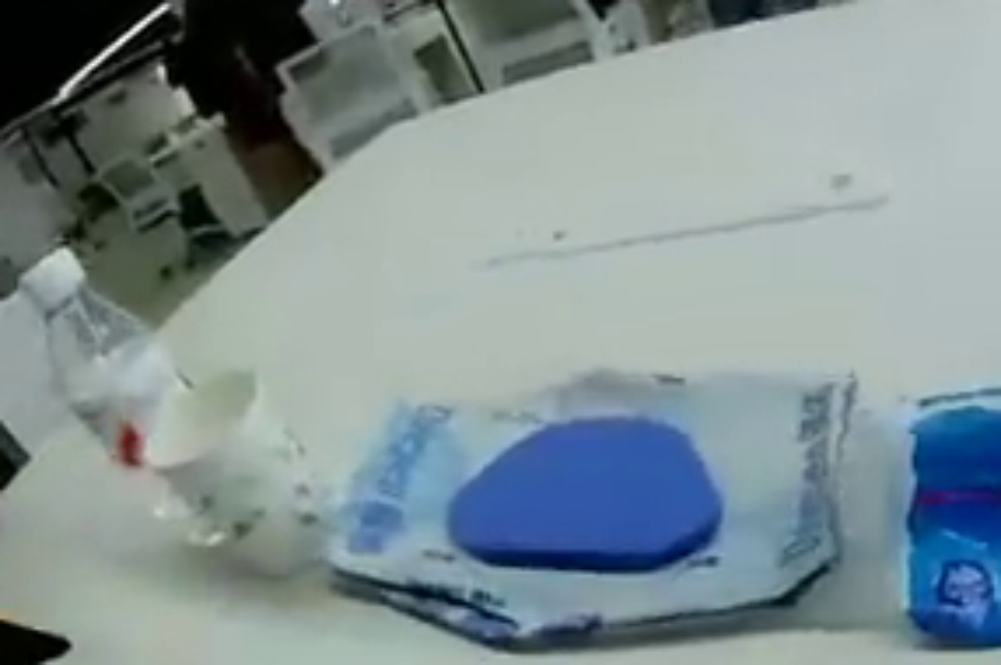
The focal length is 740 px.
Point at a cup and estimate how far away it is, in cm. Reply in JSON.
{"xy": [232, 449], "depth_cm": 29.7}
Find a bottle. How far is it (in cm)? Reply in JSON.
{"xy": [117, 376], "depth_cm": 33.2}
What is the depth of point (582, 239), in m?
0.495
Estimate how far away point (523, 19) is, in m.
2.350
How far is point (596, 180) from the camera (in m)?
0.581
